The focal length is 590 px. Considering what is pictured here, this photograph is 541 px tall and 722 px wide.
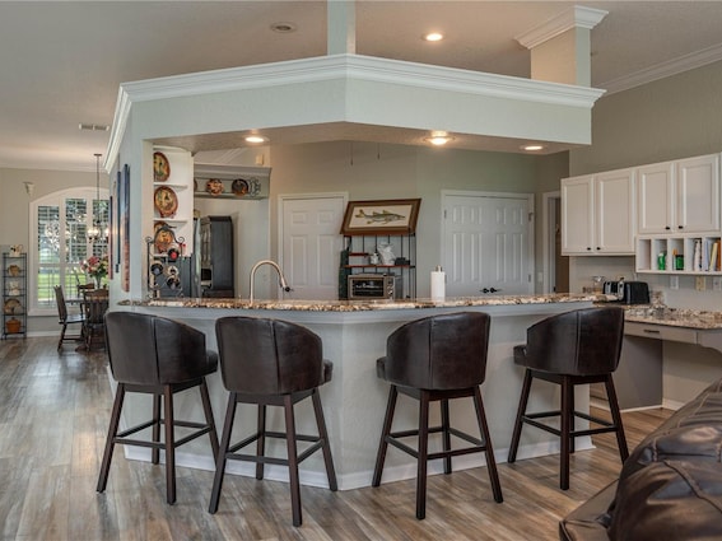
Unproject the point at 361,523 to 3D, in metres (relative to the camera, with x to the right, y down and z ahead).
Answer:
(0.00, 1.19, 2.77)

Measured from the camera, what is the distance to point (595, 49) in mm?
4472

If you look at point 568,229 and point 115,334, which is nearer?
point 115,334

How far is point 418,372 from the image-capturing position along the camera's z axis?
291 centimetres

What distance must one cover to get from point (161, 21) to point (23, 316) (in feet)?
24.6

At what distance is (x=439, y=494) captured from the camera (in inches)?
123

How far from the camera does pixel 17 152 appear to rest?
8.47m

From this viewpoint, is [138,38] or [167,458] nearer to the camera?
[167,458]

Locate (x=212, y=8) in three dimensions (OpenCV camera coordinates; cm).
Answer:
(-92, -162, 361)

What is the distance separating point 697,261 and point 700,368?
0.90 meters

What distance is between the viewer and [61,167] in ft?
32.0

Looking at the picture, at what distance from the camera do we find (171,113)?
11.7ft

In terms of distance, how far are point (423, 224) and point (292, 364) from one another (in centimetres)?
384

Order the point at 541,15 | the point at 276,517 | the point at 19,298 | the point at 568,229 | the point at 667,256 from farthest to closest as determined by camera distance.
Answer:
1. the point at 19,298
2. the point at 568,229
3. the point at 667,256
4. the point at 541,15
5. the point at 276,517

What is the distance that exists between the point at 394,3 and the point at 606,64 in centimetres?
213

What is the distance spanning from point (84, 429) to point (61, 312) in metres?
4.66

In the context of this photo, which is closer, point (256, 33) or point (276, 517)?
point (276, 517)

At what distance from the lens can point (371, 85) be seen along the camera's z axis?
10.8 feet

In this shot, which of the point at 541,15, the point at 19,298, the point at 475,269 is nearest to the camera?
the point at 541,15

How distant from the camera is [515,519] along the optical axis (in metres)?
2.84

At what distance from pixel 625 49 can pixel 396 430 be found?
10.9 ft

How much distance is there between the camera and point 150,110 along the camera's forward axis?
3.61m

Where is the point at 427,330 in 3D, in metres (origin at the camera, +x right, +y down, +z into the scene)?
(0.32, 0.29, 2.87)
